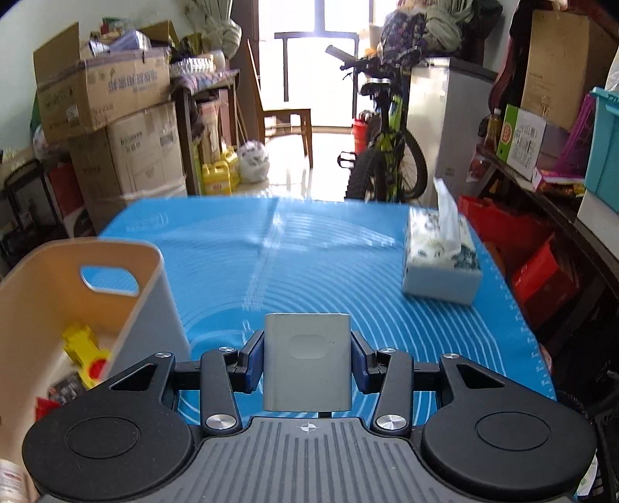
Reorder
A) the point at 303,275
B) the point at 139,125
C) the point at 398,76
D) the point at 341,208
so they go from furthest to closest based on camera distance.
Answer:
the point at 398,76
the point at 139,125
the point at 341,208
the point at 303,275

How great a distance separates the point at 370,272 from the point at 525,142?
823 mm

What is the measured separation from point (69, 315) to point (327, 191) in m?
1.598

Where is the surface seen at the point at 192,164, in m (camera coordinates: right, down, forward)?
(-0.545, -0.504, 1.210)

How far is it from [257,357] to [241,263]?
288mm

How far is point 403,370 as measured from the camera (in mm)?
83

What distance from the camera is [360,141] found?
6.382 ft

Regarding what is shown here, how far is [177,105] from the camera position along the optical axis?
39.56 inches

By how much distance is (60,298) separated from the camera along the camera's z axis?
0.244 meters

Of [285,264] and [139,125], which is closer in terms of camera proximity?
[285,264]

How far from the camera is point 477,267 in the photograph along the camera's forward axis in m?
0.292

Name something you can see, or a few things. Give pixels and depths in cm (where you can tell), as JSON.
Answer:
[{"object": "grey rounded block", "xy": [308, 364], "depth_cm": 11.4}, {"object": "mat", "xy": [309, 251], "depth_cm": 40.4}, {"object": "tissue box", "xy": [441, 255], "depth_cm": 30.5}, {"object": "bicycle", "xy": [387, 154]}, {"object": "basket", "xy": [154, 271]}]

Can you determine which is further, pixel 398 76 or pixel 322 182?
pixel 322 182

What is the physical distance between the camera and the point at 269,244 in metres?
0.418

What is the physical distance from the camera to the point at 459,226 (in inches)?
11.46

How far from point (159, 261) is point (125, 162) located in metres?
0.856

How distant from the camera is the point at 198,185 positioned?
1.326 m

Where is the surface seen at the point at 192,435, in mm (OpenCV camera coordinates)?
(-26, 36, 53)
